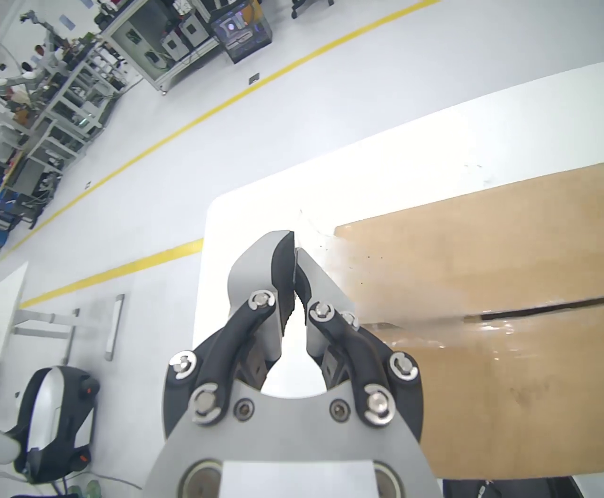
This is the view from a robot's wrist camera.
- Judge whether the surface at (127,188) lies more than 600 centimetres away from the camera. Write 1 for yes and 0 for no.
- 0
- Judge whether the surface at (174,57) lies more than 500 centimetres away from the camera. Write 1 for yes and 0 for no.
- 0
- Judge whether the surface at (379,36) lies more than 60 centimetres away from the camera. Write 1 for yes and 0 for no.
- 1
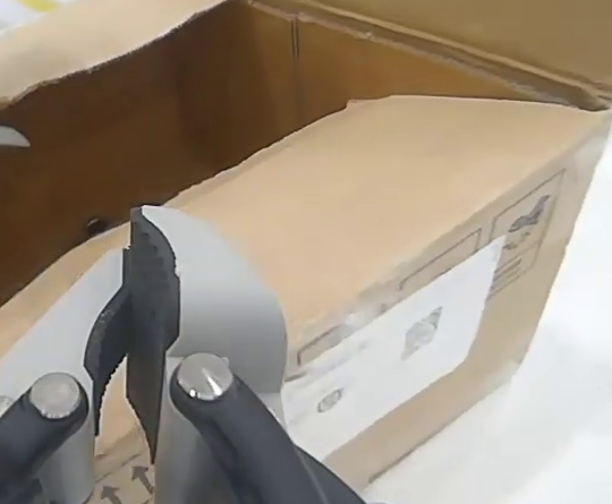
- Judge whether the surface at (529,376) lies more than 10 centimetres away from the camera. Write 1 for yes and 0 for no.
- 1
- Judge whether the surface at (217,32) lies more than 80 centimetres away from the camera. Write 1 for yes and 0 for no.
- 0
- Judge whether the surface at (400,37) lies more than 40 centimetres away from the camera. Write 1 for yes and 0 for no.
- 0
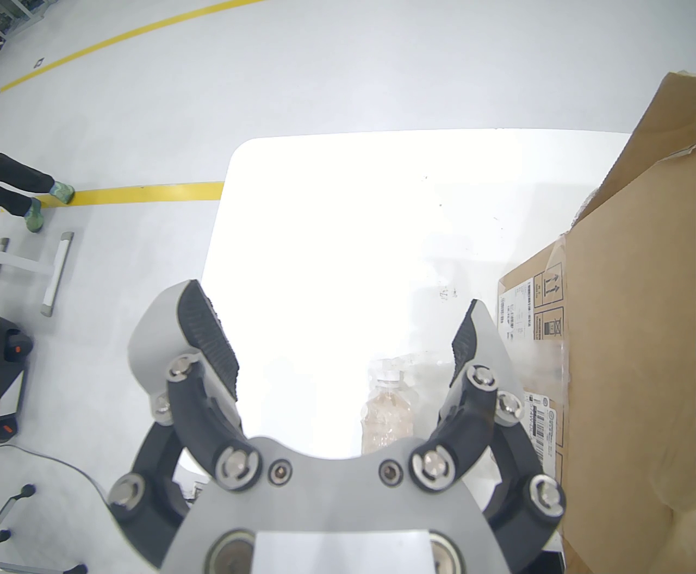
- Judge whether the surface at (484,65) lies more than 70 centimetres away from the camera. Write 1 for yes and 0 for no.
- 1
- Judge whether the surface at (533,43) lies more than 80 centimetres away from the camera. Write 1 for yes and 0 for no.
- 1
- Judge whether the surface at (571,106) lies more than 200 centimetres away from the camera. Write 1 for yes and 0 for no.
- 0
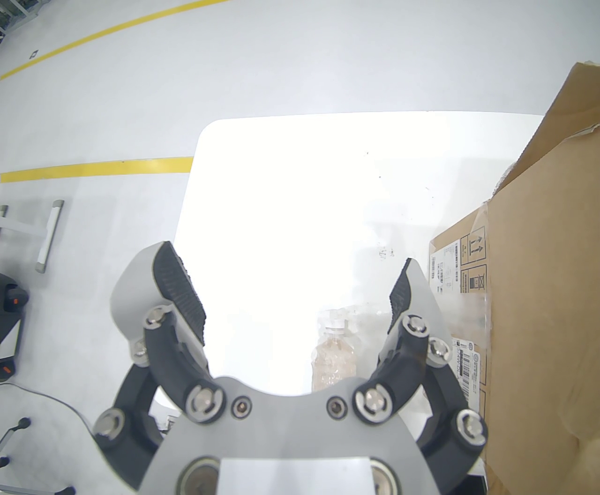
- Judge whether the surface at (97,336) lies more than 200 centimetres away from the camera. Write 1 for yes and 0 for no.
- 0
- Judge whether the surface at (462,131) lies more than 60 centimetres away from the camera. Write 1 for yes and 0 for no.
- 0
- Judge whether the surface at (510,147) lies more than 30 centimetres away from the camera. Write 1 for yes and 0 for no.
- 1
